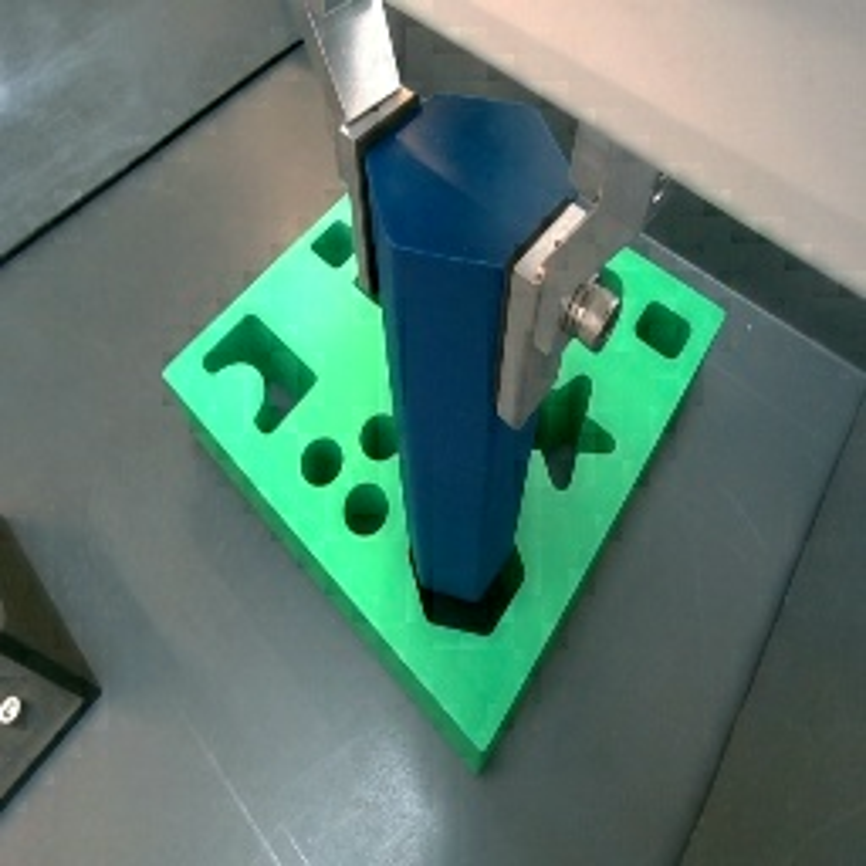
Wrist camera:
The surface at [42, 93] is 5.2 centimeters above the work surface.
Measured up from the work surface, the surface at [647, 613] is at 0.0 centimeters.
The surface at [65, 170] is 1.8 centimeters above the work surface.
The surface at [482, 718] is 4.9 centimeters above the work surface.
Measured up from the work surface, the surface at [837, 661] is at 3.1 centimeters.
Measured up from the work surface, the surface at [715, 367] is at 0.0 centimeters.
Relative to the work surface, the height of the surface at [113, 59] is 4.8 centimeters.
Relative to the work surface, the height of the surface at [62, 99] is 4.5 centimeters.
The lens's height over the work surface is 28.0 centimeters.
